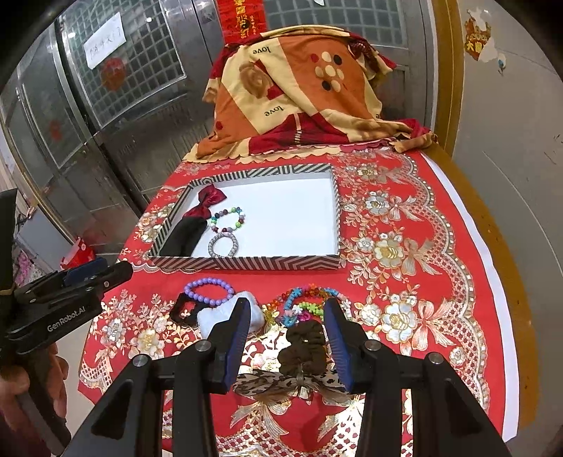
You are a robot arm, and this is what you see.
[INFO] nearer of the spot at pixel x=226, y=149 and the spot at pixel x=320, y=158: spot at pixel x=320, y=158
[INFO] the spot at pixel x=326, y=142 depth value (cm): 53
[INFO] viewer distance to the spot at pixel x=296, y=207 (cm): 39
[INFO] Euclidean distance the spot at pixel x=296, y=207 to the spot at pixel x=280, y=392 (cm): 30
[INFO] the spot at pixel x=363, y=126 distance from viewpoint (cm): 49
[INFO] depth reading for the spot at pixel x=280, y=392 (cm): 21
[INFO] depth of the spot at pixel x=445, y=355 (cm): 19
